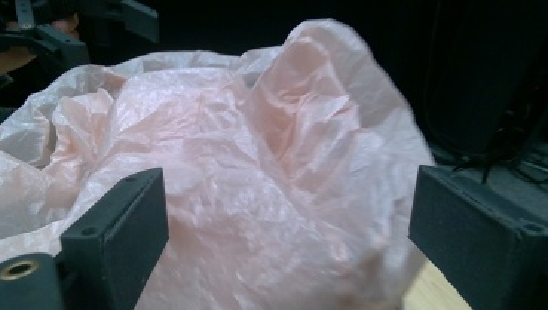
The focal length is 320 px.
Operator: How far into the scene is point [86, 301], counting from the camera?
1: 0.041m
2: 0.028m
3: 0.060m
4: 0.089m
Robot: 3
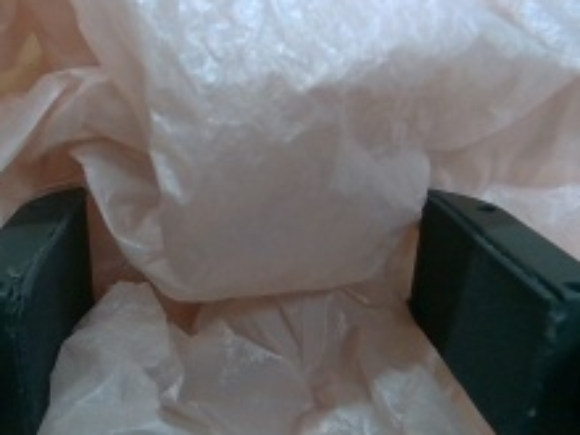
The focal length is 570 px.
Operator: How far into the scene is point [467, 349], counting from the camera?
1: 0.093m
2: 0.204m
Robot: 1
